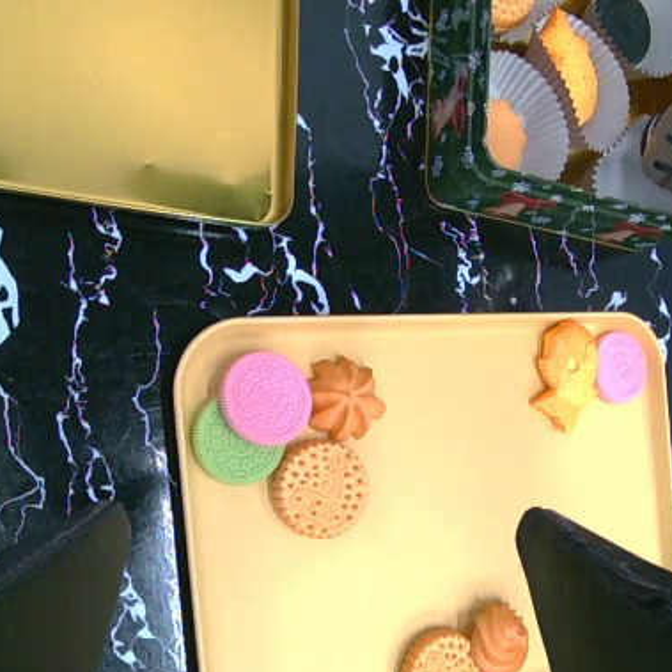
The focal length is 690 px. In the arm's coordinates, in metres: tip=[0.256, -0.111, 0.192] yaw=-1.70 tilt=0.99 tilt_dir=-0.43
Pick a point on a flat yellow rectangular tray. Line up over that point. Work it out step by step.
Flat yellow rectangular tray: at (419, 534)
Spot straight below the gripper: (159, 494)
Error right in the picture: about 0.137 m
Error up in the picture: about -0.022 m
Picture right, in the arm's axes = (cos(yaw), sin(yaw)) = (cos(-1.70), sin(-1.70)) = (-0.129, -0.992)
Picture up, in the arm's axes = (-sin(yaw), cos(yaw)) = (0.992, -0.129)
Move = error right * picture right + error up * picture up = 0.137 * (-0.129, -0.992) + (-0.022) * (0.992, -0.129) = (-0.039, -0.133) m
Goal = tip + move = (0.256, -0.111) + (-0.039, -0.133) = (0.217, -0.244) m
Length of the move = sqrt((-0.039)^2 + (-0.133)^2) = 0.139 m
Lined up to begin with (within 0.02 m)? 0.139 >= 0.02, so no
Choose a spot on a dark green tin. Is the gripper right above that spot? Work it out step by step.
Dark green tin: at (561, 201)
Spot straight below the gripper: (159, 494)
Error right in the picture: about 0.197 m
Error up in the picture: about 0.157 m
Picture right, in the arm's axes = (cos(yaw), sin(yaw)) = (cos(-1.70), sin(-1.70)) = (-0.129, -0.992)
Picture up, in the arm's axes = (-sin(yaw), cos(yaw)) = (0.992, -0.129)
Move = error right * picture right + error up * picture up = 0.197 * (-0.129, -0.992) + 0.157 * (0.992, -0.129) = (0.130, -0.216) m
Goal = tip + move = (0.256, -0.111) + (0.130, -0.216) = (0.386, -0.327) m
Length of the move = sqrt(0.130^2 + (-0.216)^2) = 0.252 m
Lined up (within 0.02 m)? 0.252 >= 0.02, so no
